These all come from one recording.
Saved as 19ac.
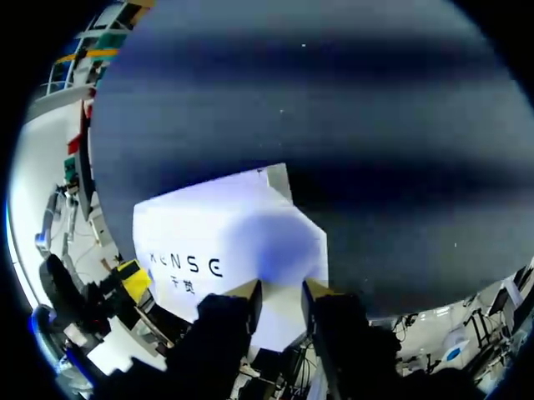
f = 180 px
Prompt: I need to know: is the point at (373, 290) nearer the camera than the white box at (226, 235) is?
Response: no

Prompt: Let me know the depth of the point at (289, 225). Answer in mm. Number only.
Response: 110

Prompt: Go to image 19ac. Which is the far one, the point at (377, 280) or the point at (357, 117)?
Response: point at (377, 280)

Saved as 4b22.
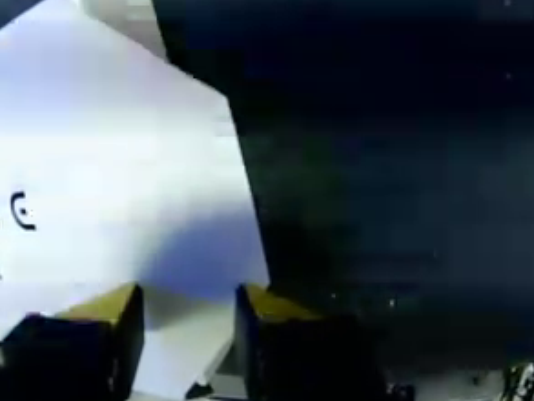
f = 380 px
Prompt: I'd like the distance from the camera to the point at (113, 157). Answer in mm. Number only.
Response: 102

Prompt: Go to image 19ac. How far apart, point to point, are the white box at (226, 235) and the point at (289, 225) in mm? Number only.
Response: 47

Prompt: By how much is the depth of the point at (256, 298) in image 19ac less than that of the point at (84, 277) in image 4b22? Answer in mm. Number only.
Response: 23

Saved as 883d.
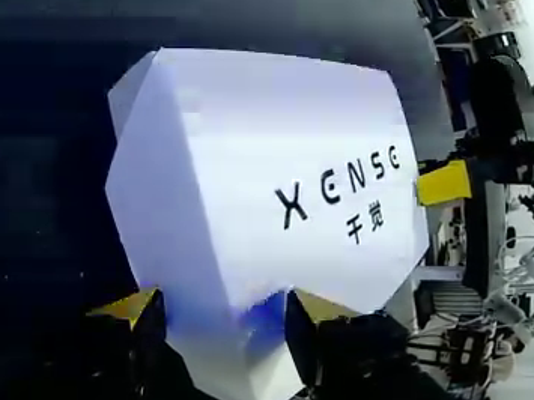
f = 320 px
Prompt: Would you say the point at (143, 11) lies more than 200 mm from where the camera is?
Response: no

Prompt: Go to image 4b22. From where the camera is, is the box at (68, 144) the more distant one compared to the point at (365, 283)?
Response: no

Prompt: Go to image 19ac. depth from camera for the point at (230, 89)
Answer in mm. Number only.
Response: 123

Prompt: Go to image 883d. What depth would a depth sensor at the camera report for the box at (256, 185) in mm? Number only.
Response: 111

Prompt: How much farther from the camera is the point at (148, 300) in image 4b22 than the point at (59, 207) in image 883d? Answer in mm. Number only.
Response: 21

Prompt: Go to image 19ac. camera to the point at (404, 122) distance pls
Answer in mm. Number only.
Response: 90

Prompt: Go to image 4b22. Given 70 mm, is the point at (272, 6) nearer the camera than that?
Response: no

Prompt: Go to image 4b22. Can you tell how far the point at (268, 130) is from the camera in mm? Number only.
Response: 128

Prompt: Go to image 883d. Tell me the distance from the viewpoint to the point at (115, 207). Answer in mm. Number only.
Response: 111

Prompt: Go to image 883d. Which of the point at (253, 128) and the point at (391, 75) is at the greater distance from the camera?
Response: point at (391, 75)

